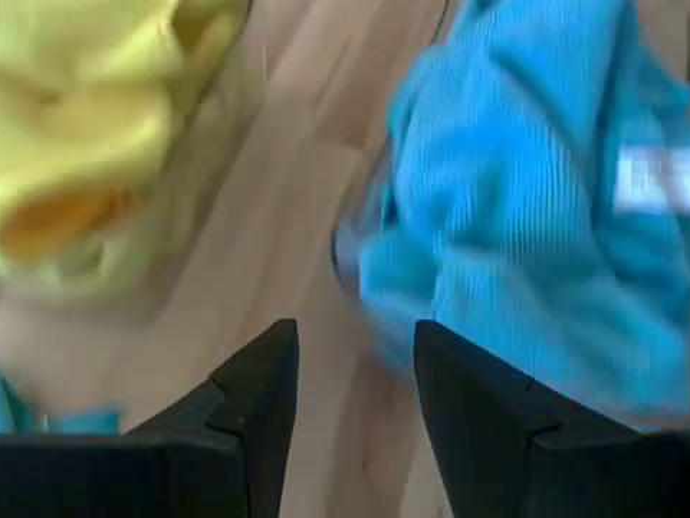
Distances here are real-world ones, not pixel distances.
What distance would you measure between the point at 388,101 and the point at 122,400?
0.918 ft

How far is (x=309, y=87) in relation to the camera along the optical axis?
0.37m

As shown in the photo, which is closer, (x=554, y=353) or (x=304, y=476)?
(x=554, y=353)

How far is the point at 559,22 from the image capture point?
19.0cm

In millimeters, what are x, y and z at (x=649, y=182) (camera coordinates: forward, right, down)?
(182, 115, -29)

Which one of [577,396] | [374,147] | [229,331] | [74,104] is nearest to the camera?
[577,396]

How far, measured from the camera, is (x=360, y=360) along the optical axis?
0.879ft

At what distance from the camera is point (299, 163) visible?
334mm

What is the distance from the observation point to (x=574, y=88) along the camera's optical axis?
18.5 cm

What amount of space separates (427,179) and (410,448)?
0.465ft

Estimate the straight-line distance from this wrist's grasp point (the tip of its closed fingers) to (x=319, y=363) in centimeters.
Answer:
16.3

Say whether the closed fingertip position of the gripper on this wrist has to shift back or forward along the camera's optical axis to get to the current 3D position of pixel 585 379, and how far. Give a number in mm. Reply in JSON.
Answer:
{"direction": "forward", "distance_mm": 53}

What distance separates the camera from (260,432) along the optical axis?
64mm

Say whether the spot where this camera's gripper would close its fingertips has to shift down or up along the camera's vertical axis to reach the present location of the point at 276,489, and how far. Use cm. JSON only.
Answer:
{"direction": "down", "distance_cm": 2.0}

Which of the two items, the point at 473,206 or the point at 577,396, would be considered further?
the point at 473,206

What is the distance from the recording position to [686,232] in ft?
0.61

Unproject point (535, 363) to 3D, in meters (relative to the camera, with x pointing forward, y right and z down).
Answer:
(0.164, 0.065, 0.036)

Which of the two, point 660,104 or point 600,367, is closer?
point 600,367

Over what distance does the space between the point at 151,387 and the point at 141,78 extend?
165 millimetres

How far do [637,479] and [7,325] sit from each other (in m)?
0.33

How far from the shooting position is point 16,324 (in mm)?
271

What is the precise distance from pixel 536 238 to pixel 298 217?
0.17 meters

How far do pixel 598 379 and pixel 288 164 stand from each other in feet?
0.78

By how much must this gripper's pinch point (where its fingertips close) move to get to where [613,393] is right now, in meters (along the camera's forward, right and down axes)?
(0.053, 0.088, 0.026)

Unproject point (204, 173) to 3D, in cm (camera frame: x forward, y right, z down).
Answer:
(31.6, -9.7, -5.9)

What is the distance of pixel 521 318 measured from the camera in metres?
0.17

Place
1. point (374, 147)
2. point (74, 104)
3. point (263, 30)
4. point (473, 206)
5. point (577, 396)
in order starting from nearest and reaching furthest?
point (577, 396)
point (473, 206)
point (74, 104)
point (374, 147)
point (263, 30)
